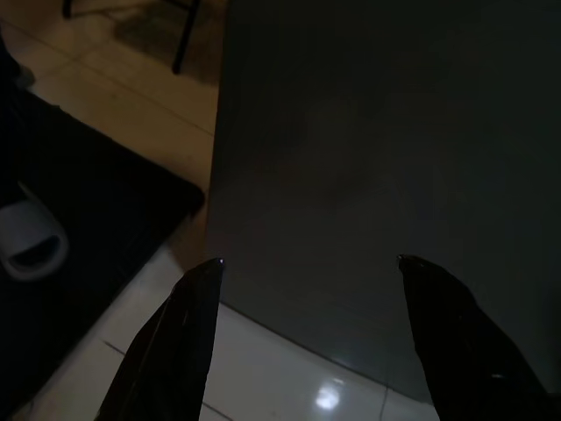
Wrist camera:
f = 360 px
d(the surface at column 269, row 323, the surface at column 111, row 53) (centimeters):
83.8
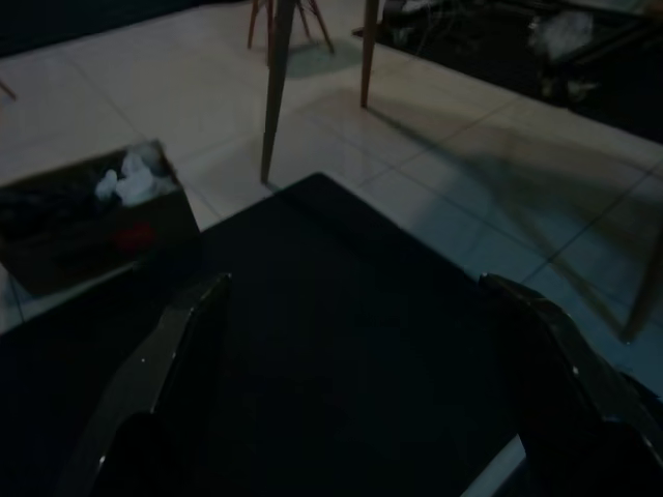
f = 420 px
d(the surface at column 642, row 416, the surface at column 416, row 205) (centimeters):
94.6
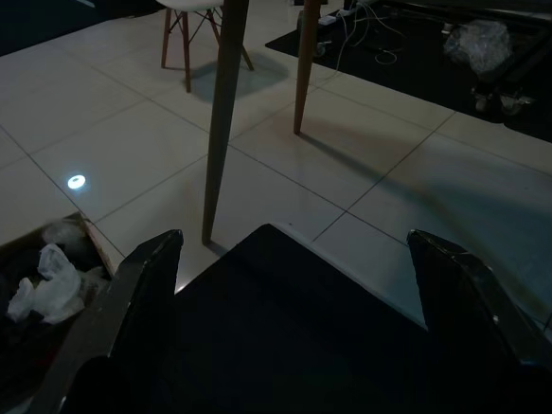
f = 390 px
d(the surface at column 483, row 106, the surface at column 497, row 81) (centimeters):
7.7
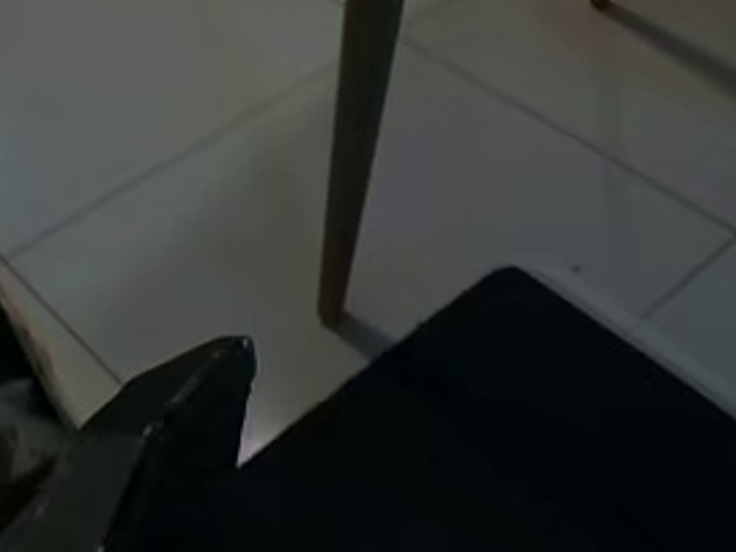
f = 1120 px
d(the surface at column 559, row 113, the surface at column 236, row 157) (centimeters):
29.1
